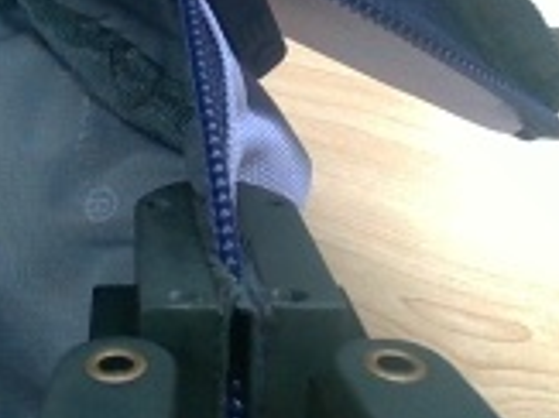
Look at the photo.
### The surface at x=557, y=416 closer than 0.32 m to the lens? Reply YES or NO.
YES

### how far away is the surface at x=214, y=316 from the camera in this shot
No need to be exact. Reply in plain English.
Around 0.08 m.

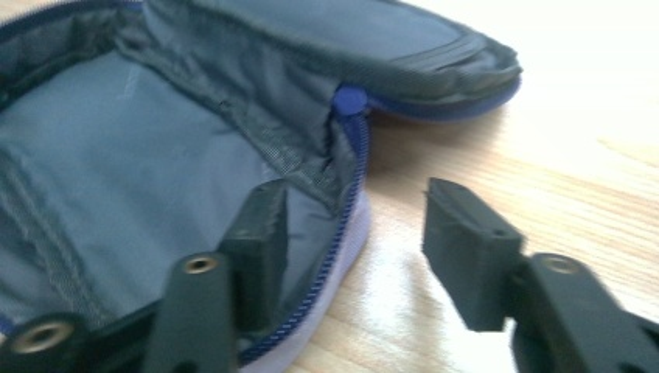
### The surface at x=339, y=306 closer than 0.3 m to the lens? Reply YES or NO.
YES

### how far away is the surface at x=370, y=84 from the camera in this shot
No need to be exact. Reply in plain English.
Around 0.12 m.

